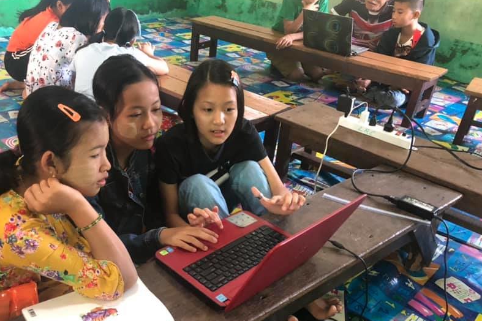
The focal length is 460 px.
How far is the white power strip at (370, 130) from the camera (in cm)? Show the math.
Endpoints: (339, 118), (411, 144)
Actual span ≈ 31.0 cm
Apparent span = √((411 - 339)² + (144 - 118)²) = 77 px
Depth = focal length × actual span / apparent span = 460 × 31.0 / 77 = 185.2 cm
